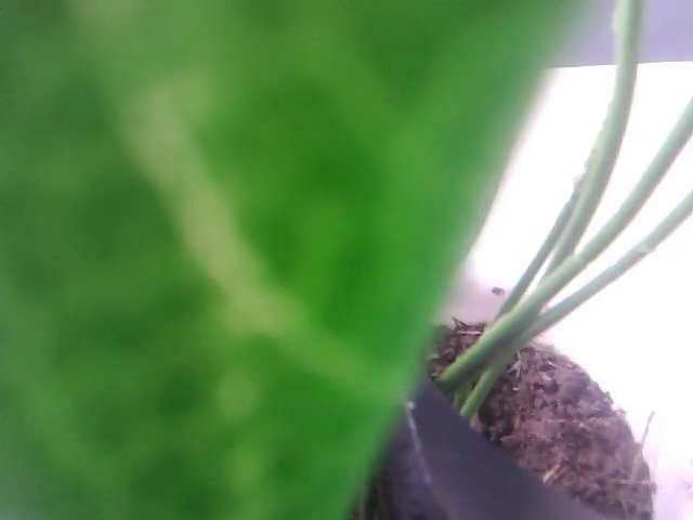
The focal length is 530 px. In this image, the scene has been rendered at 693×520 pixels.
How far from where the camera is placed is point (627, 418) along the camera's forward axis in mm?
137

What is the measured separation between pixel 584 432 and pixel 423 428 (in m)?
0.080

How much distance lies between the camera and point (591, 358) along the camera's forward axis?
0.146 metres

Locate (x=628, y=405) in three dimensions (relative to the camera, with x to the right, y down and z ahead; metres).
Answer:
(0.072, 0.043, 0.137)

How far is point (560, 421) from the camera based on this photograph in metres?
0.145

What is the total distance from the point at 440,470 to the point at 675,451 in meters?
0.084

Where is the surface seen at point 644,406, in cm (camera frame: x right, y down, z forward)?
(7.4, 4.2, 13.3)

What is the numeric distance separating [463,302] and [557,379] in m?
0.033

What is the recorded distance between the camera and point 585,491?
0.134 meters

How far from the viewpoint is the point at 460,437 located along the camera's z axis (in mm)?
79

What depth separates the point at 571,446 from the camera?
0.141 m

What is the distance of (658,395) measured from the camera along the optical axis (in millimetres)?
130

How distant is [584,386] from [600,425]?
1.0 cm

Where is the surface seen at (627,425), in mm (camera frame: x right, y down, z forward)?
(72, 47, 137)

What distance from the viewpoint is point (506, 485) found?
0.219 feet

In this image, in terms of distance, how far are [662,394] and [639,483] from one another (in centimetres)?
2.2

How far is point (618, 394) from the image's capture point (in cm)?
14.0
